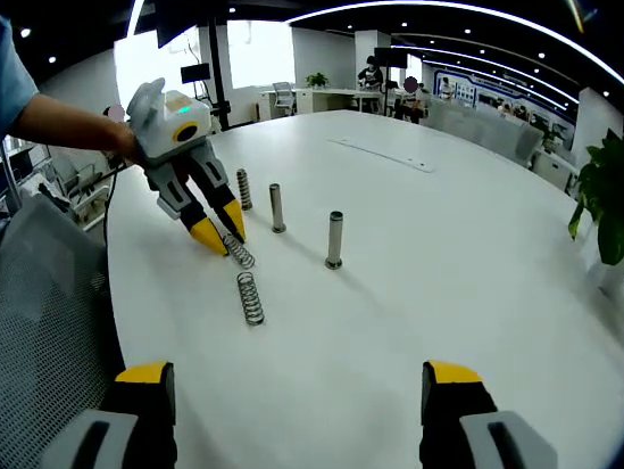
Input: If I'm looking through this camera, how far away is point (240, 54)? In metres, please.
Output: I'd say 3.561 m.
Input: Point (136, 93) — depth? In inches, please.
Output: I'd estimate 5.7 in.
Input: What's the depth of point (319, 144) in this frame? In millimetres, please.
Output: 600 mm from the camera.
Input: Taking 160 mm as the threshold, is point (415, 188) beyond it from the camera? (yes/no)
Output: Yes.
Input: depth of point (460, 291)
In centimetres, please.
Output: It's roughly 20.5 cm from the lens.
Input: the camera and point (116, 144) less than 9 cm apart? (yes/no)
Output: No.
